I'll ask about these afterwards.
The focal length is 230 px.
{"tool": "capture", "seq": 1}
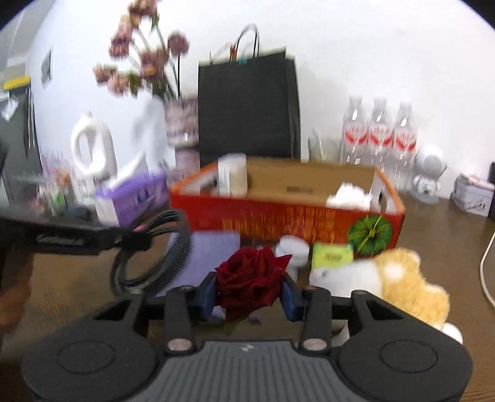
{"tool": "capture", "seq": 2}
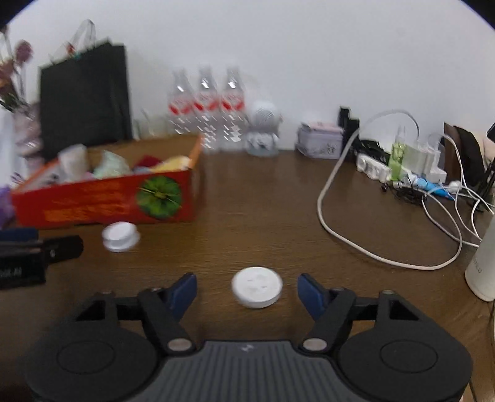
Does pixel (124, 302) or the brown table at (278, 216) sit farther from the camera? the brown table at (278, 216)
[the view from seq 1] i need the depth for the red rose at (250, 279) 12.2 cm
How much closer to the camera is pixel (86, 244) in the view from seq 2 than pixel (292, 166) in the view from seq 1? 23.6 cm
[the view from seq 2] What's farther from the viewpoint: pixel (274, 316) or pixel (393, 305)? pixel (274, 316)
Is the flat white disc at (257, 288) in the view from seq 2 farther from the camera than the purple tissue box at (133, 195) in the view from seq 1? nope
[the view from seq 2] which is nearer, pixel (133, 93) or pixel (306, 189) pixel (306, 189)
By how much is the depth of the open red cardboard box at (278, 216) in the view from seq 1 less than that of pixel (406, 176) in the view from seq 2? 12.3 cm
